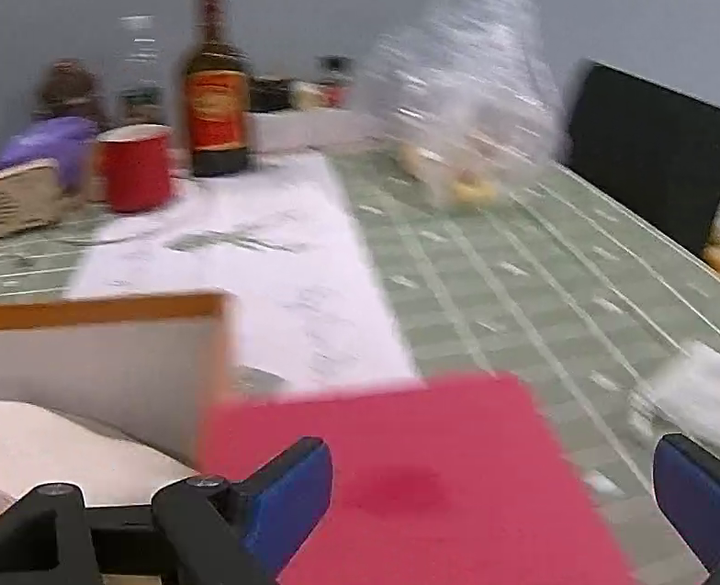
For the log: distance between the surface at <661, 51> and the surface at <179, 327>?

110.1 cm.

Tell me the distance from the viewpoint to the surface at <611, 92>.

86.7 cm.

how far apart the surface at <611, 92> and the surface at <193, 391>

74.3 cm.

